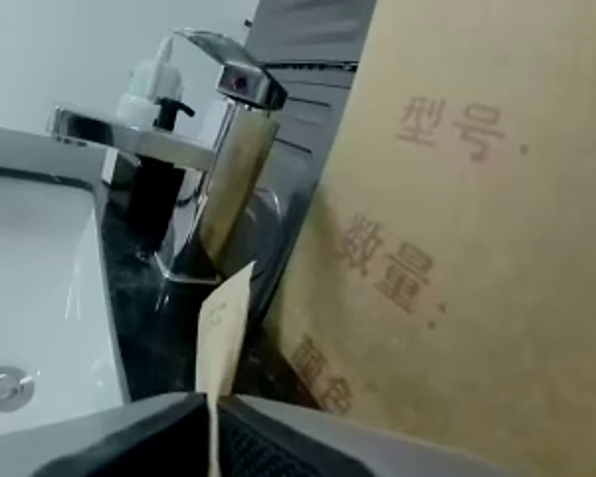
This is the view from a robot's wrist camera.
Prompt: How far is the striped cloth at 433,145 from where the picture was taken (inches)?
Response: not in the image

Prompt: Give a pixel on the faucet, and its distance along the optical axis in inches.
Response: 230,155, 8.2 in

